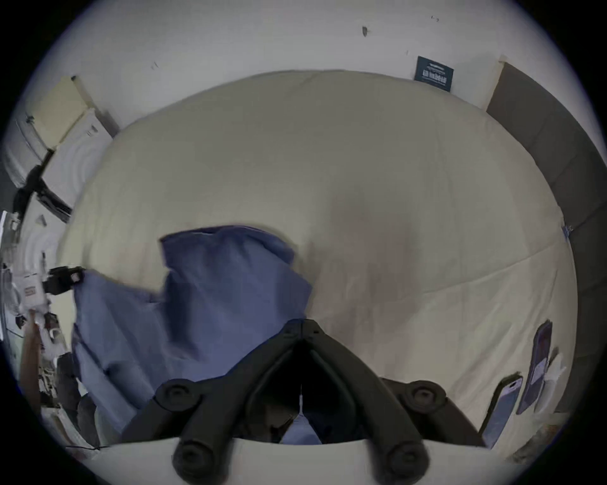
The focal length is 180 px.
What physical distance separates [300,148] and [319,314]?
22.3 centimetres

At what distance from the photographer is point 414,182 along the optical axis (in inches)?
7.88

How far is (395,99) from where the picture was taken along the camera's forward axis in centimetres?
31.6

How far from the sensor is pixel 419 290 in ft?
0.493

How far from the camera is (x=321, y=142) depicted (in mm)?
243

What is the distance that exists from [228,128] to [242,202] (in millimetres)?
213

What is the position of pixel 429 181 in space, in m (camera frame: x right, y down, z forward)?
(0.174, -0.085, 0.199)

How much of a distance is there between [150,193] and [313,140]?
30.7 cm

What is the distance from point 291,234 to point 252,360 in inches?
5.36

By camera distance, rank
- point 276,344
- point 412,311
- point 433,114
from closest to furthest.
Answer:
point 276,344, point 412,311, point 433,114

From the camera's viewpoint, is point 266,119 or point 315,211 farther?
point 266,119

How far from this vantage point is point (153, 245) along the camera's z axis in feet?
0.667

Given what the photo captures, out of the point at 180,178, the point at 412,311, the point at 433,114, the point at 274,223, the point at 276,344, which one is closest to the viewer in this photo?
the point at 276,344

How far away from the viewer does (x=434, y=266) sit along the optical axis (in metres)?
0.157

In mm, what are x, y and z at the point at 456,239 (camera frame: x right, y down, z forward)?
(181, -4, 163)

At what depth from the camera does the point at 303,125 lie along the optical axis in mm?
269

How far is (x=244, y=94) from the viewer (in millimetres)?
387

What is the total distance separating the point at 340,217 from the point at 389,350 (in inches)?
5.74

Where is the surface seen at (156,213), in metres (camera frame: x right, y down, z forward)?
(-0.239, -0.047, 0.225)

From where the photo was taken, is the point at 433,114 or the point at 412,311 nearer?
the point at 412,311

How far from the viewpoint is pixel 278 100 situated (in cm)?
33.3

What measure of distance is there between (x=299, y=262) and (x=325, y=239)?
0.036 metres

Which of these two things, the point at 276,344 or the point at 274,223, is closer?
the point at 276,344
